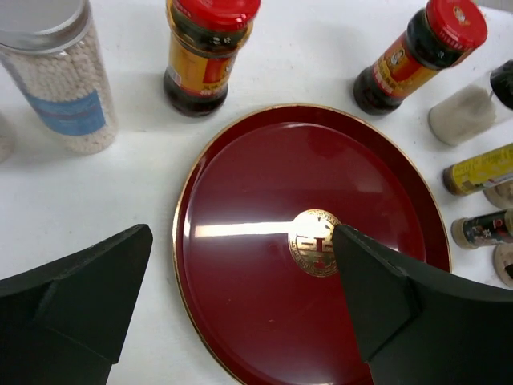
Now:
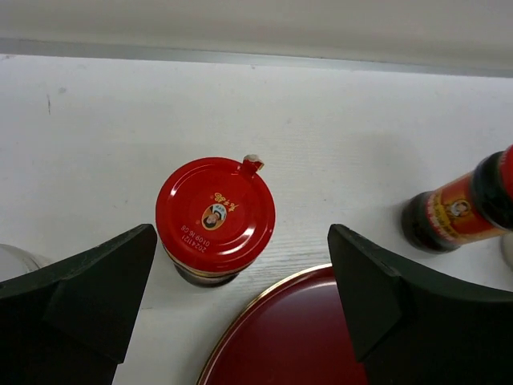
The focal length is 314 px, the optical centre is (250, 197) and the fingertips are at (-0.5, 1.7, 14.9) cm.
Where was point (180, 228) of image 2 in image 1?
out of view
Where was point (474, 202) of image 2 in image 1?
[408, 47]
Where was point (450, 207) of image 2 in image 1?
[390, 59]
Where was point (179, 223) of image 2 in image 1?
out of view
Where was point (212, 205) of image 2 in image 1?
out of view
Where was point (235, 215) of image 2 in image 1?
out of view
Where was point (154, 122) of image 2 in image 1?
out of view
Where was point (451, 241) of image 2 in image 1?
[391, 94]
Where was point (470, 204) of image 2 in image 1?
[405, 49]
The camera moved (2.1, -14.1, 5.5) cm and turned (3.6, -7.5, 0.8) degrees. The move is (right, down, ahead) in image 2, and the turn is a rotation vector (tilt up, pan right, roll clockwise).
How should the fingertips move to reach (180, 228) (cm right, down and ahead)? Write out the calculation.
Match in image 1: out of view, so can't triangulate
Estimated depth ≈ 16.3 cm
Right of the camera = (x − centre x) × depth / focal length = (180 − 250) × 16.3 / 314 = -3.6 cm
Down from the camera = (y − centre y) × depth / focal length = (228 − 197) × 16.3 / 314 = 1.6 cm
Offset = (right, down, depth) − fingertips = (-3.6, 1.6, 16.3) − (-0.5, 1.7, 14.9) = (-3.1, -0.1, 1.4) cm
Between the fingers? maybe
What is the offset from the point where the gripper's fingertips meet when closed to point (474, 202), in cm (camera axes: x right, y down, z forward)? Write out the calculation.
Match in image 1: (408, 47)
Lens distortion: small
Corrected for the turn = (408, 47) rotated by (-3.6, 7.5, -0.8) degrees = (456, 57)
Shift in y = 57 − 202 = -145 px
Pixels from centre = 57 − 197 = -140 px
Depth = (focal length × move down − pixels from centre × move ahead) / shift = (314 × (-14.1) − (-140) × 5.5) / (-145) = (-4427.4 − (-770)) / (-145) = -3657.4 / (-145) = 25.2 cm
Right of the camera ≈ 18.2 cm
Down from the camera ≈ 0.4 cm
Offset = (right, down, depth) − fingertips = (18.2, 0.4, 25.2) − (-0.5, 1.7, 14.9) = (18.7, -1.3, 10.3) cm
Between the fingers? no
